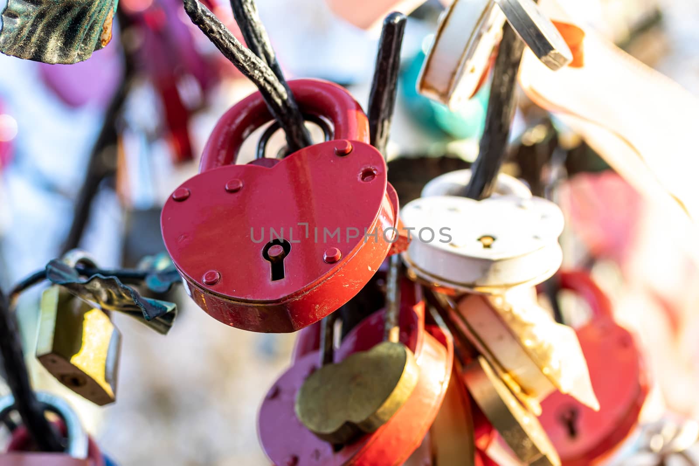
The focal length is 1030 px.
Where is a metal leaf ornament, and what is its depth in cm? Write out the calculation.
Pixel: (113, 295)
Edge pixels: (46, 267), (173, 321)
Size in pixels = sqrt((173 - 46)^2 + (321 - 267)^2) = 138 px
Real size ≈ 5.4 cm
Depth = focal length * real size / size in pixels = 1030 * 5.4 / 138 = 40.3 cm
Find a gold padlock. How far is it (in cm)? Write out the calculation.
Pixel: (78, 345)
Edge pixels: (49, 288), (109, 402)
Size in pixels = sqrt((109 - 49)^2 + (402 - 288)^2) = 129 px
Real size ≈ 5.4 cm
Depth = focal length * real size / size in pixels = 1030 * 5.4 / 129 = 43.1 cm
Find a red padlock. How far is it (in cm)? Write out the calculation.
Pixel: (282, 218)
Edge pixels: (202, 308), (366, 117)
Size in pixels = sqrt((366 - 202)^2 + (308 - 117)^2) = 252 px
Real size ≈ 8.8 cm
Depth = focal length * real size / size in pixels = 1030 * 8.8 / 252 = 36.0 cm
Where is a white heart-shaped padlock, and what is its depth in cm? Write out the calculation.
Pixel: (482, 236)
Edge pixels: (405, 226), (557, 240)
Size in pixels = sqrt((557 - 405)^2 + (240 - 226)^2) = 153 px
Real size ≈ 6.2 cm
Depth = focal length * real size / size in pixels = 1030 * 6.2 / 153 = 41.7 cm
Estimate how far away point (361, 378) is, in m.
0.422
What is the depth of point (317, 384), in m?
0.434
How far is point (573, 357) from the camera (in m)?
0.459
